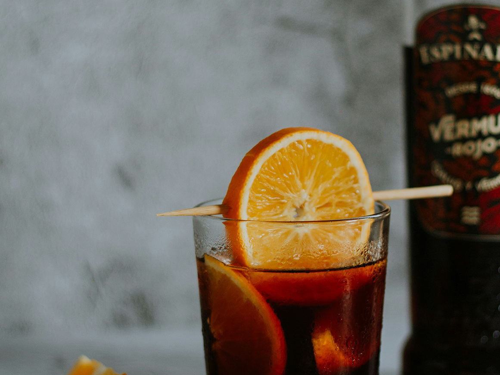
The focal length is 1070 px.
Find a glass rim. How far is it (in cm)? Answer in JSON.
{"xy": [373, 216], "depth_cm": 45.5}
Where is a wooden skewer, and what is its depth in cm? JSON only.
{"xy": [375, 196], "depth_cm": 48.0}
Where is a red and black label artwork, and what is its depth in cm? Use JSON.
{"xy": [479, 121], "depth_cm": 53.4}
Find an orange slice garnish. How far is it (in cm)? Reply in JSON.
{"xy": [241, 338], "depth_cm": 45.6}
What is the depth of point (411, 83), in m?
0.561
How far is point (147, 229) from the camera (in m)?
0.721
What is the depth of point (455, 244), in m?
0.551
